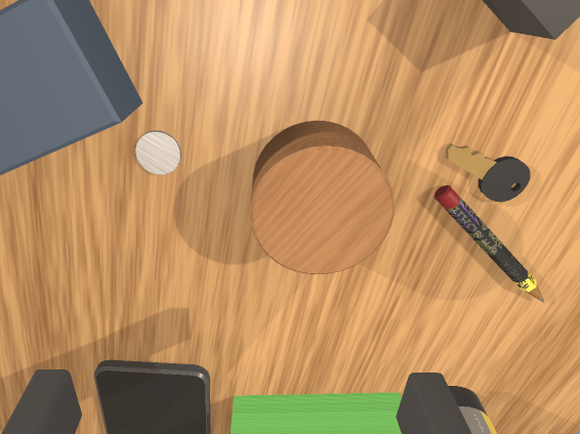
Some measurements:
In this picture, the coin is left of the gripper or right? left
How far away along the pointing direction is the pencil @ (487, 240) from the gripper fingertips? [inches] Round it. 3
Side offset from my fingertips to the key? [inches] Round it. right: 4
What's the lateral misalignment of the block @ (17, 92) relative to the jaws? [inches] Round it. left: 3
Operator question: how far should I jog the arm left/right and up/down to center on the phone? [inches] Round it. left: 2 and down: 5
